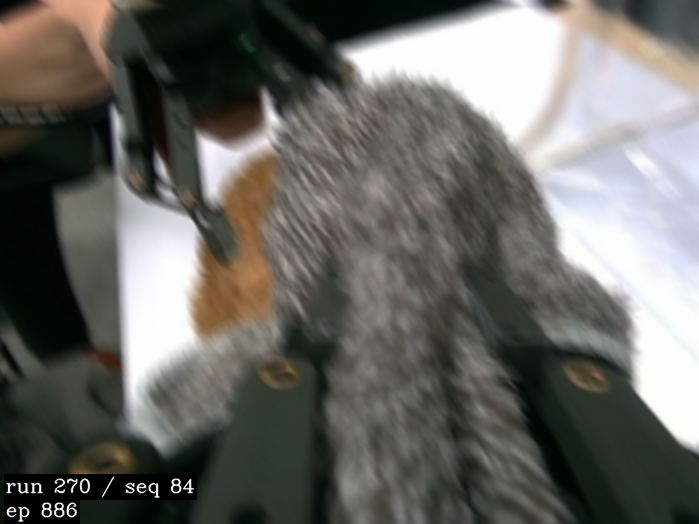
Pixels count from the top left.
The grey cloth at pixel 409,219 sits 88 mm from the camera.
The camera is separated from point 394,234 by 86 mm.
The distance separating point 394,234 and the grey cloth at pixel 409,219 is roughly 4 mm.
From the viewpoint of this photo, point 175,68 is 200 mm away.
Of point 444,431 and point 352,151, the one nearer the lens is point 444,431.
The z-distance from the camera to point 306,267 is 105 mm.
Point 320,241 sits 105 mm from the camera.
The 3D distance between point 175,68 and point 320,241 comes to 139 mm.
